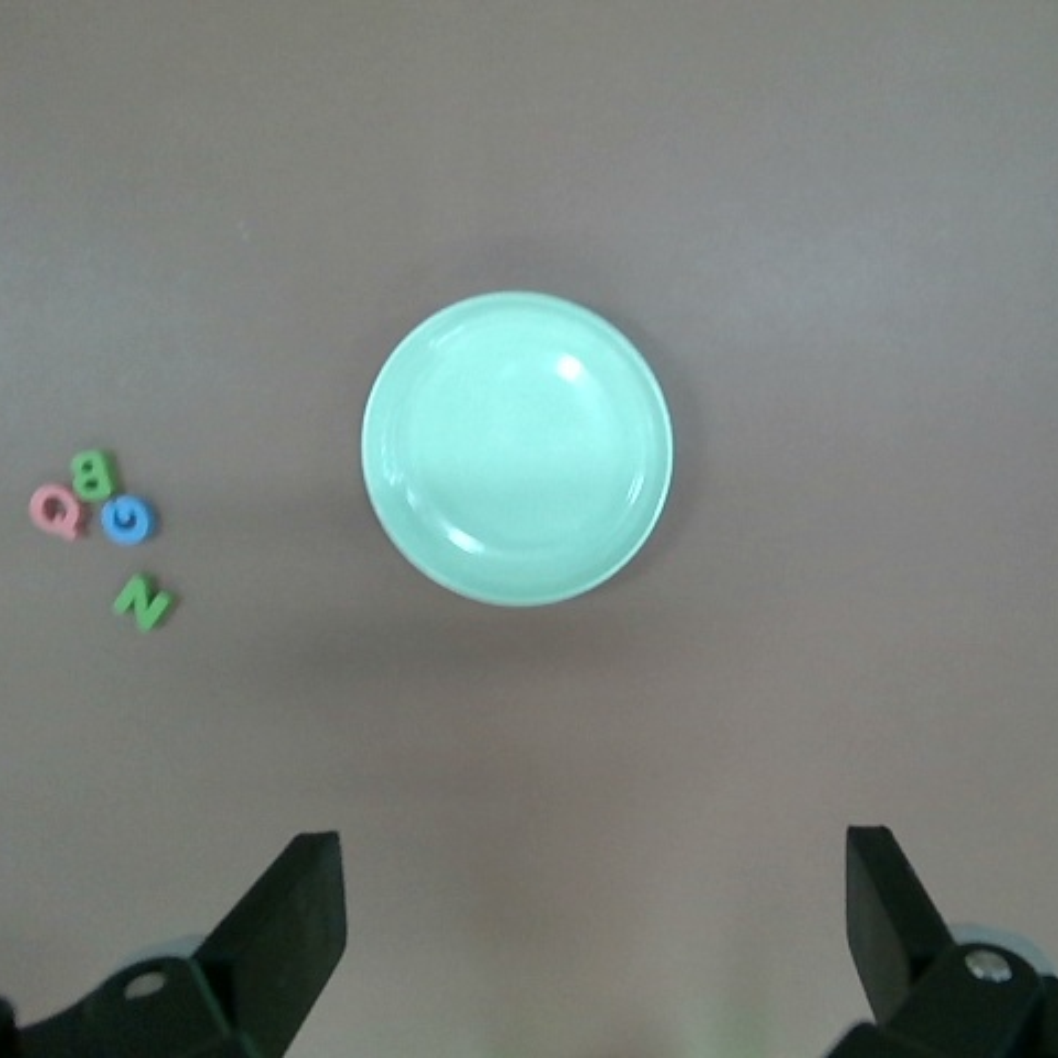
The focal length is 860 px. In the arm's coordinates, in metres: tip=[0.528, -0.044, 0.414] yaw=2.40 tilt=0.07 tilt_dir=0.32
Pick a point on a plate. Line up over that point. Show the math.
Plate: at (516, 428)
Where the gripper would land: (649, 517)
Gap right in the picture ≈ -0.087 m
Gap up in the picture ≈ 0.057 m
Picture right, in the arm's axes = (cos(yaw), sin(yaw)) = (cos(2.40), sin(2.40)) = (-0.737, 0.675)
Picture up, in the arm's axes = (-sin(yaw), cos(yaw)) = (-0.675, -0.737)
Move = gap right × picture right + gap up × picture up = -0.087 × (-0.737, 0.675) + 0.057 × (-0.675, -0.737) = (0.026, -0.101) m
New position = tip + move = (0.528, -0.044) + (0.026, -0.101) = (0.554, -0.145) m
Distance to move = √(0.026² + (-0.101)²) = 0.104 m
Lined up before the move (within 0.02 m)? 0.104 ≥ 0.02, so no
